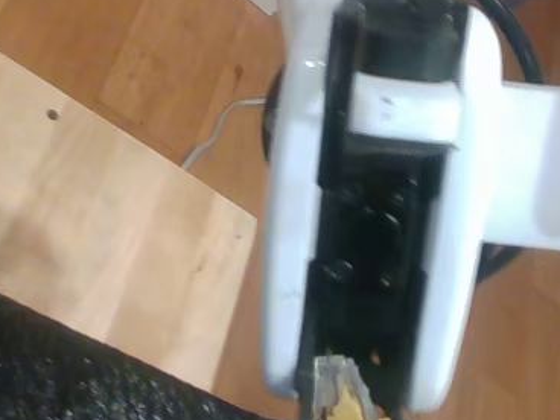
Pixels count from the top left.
Can you tell how far pixel (262,171) is from the camera?

1.98 metres

Pixel (47,312) is less than 1 metre from camera, true? Reply YES or NO.

YES

distance from camera to pixel (501,318)?

2.20 metres

